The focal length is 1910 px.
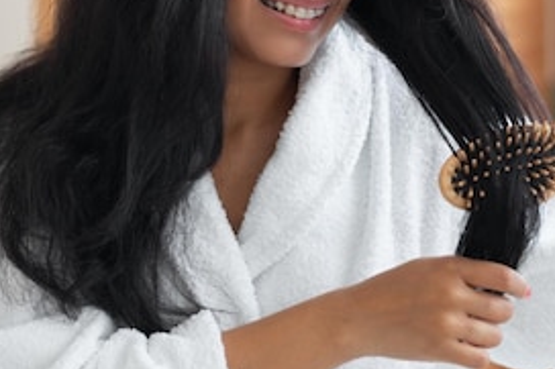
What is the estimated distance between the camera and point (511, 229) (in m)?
1.27

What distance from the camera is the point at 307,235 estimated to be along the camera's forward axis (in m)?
1.41

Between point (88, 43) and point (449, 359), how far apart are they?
37 centimetres

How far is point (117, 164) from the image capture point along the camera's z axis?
1368 mm

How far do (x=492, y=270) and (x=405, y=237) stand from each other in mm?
222

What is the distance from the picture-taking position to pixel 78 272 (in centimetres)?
134

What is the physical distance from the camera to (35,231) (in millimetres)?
1355

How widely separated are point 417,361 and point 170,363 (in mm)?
182

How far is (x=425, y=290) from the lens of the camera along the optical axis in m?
1.21

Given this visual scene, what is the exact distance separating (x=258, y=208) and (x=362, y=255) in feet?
0.28

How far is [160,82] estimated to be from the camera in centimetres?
135

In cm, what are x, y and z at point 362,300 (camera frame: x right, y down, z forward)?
(5, 8, 124)

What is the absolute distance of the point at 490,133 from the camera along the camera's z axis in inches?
52.9

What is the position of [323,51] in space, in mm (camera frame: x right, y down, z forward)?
(35, -101, 1447)

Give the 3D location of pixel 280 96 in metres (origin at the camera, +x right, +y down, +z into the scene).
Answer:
(0.00, -0.07, 1.46)

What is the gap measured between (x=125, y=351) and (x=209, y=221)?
139 mm

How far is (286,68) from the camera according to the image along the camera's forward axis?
1450mm

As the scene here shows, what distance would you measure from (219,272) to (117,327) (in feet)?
0.29
